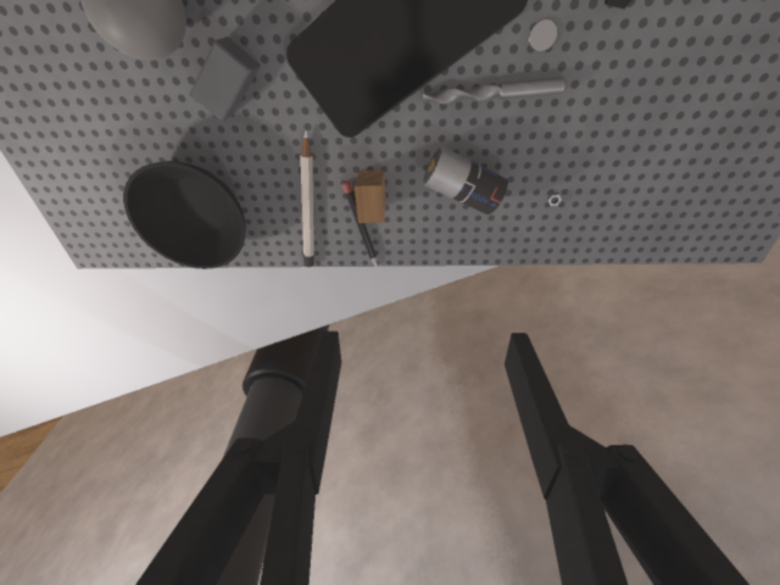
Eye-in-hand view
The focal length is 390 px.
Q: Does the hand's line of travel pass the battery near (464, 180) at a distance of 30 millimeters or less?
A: No.
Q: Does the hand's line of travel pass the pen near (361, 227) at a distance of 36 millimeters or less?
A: No.
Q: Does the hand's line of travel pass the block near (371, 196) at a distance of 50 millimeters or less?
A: Yes.
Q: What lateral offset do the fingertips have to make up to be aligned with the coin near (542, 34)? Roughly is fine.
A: Approximately 3 inches right.
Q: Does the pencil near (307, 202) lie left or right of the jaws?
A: Going by the photo, left.
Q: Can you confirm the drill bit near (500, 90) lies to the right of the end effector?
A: Yes.
